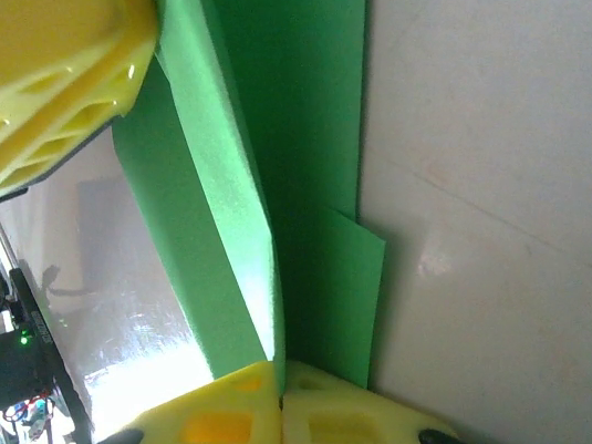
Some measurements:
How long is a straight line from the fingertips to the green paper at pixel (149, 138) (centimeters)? 6.9
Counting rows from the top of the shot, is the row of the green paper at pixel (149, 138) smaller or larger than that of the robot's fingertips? smaller
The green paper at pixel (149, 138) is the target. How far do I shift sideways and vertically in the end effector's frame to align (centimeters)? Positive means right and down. (-3.5, -4.2)
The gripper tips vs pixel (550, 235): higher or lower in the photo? lower
